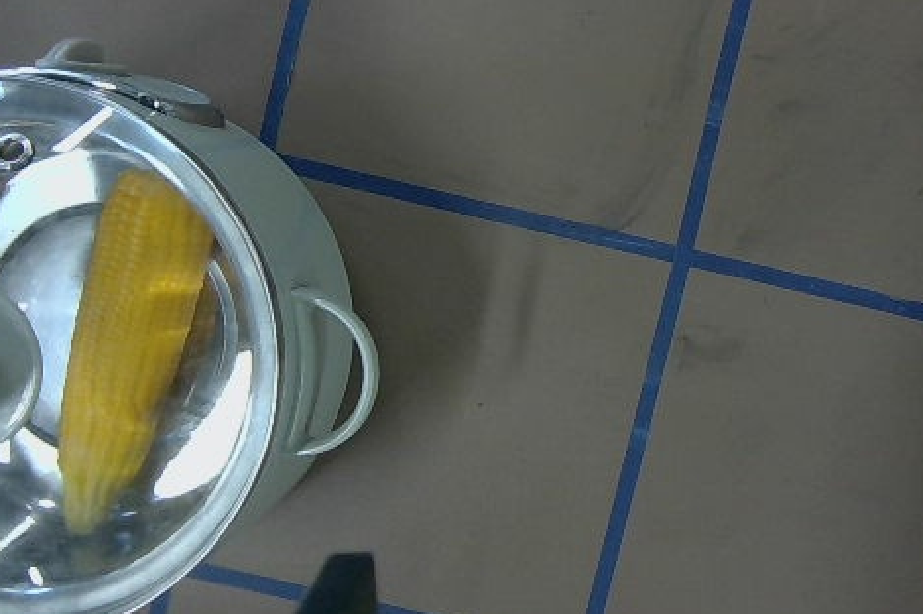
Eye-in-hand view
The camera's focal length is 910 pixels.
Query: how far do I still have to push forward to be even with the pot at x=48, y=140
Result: Approximately 9.8 in.
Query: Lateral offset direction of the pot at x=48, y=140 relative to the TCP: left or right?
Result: Left.
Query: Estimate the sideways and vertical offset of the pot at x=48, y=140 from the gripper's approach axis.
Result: Left: 9.7 in; up: 3.0 in.
